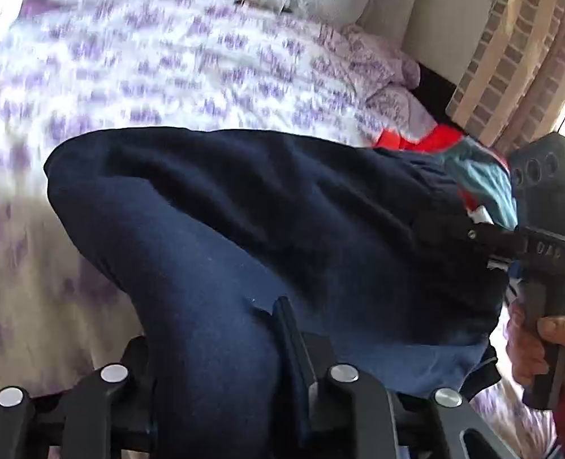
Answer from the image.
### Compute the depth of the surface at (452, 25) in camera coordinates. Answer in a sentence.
It's 81.9 cm away.

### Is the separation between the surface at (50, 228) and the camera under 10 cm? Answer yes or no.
no

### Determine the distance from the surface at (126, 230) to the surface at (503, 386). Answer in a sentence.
It's about 37.9 cm.

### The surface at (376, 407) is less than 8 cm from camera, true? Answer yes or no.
yes

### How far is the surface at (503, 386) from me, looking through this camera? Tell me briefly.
Somewhere near 28.5 cm.

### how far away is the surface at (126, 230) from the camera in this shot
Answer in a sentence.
The depth is 10.6 cm.

